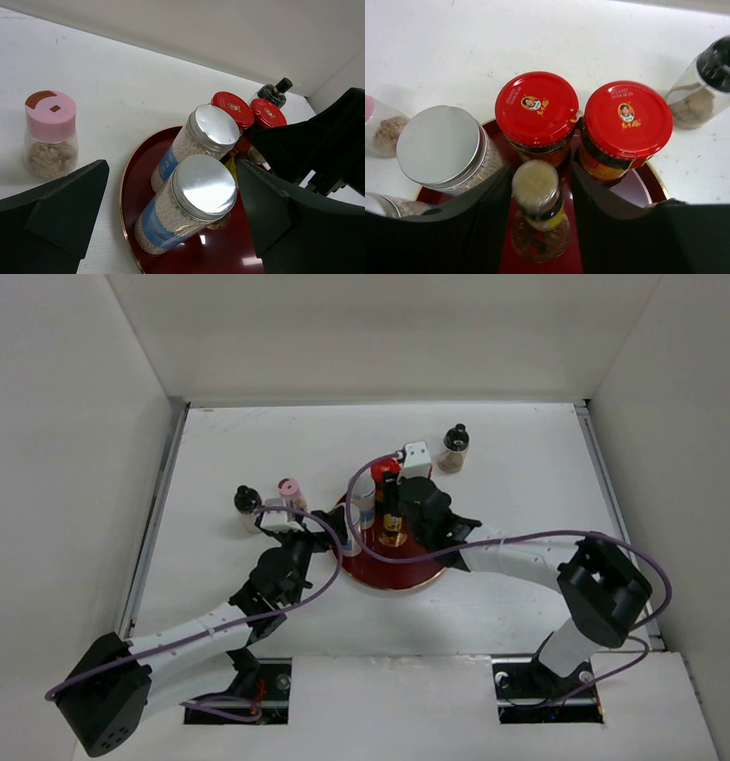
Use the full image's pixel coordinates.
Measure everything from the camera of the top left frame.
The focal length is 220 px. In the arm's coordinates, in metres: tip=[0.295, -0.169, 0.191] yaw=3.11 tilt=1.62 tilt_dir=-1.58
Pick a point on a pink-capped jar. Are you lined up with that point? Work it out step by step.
Pink-capped jar: pixel (50, 134)
Where the gripper would land if it went straight down: (113, 243)
Error right in the picture ≈ -0.097 m
Error up in the picture ≈ 0.067 m
Picture right, in the arm's axes = (cos(yaw), sin(yaw)) = (cos(3.11), sin(3.11)) = (-1.000, 0.032)
Picture up, in the arm's axes = (-sin(yaw), cos(yaw)) = (-0.032, -1.000)
Move = error right · picture right + error up · picture up = -0.097 · (-1.000, 0.032) + 0.067 · (-0.032, -1.000) = (0.095, -0.070) m
Goal = tip + move = (0.295, -0.169) + (0.095, -0.070) = (0.390, -0.239) m
Length of the move = √(0.095² + (-0.070)²) = 0.118 m
Lined up (within 0.02 m)? 0.118 ≥ 0.02, so no
